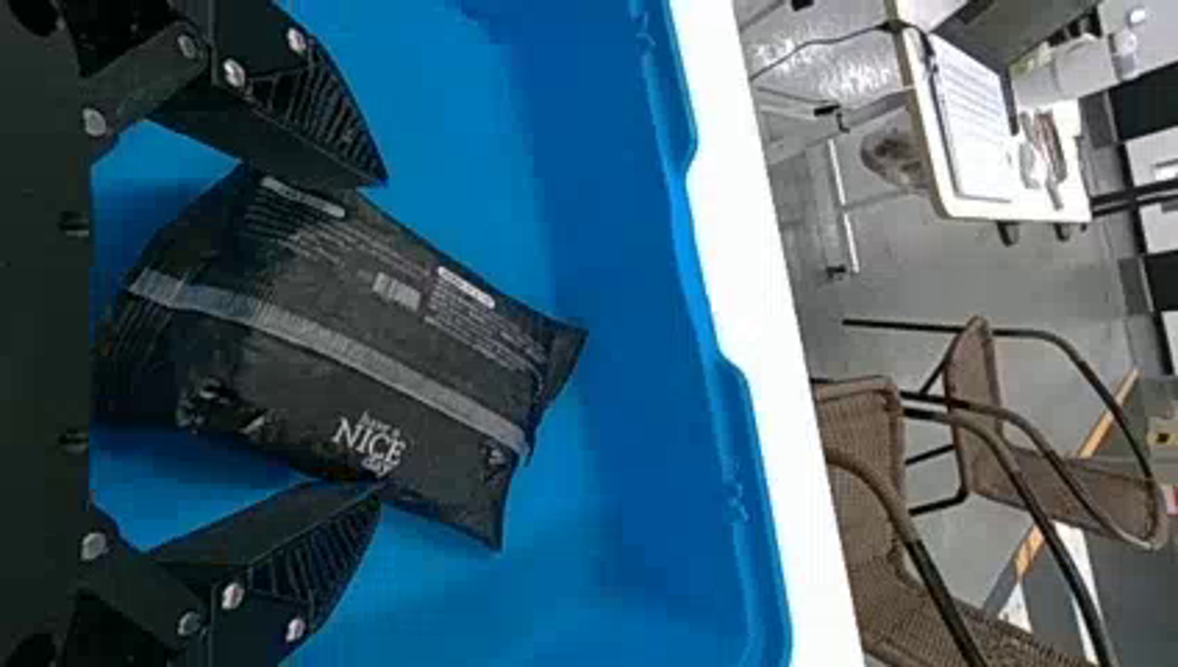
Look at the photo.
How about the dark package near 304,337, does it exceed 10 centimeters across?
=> No
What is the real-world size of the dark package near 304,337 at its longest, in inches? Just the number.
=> 5.1
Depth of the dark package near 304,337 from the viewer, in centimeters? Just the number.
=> 16.6
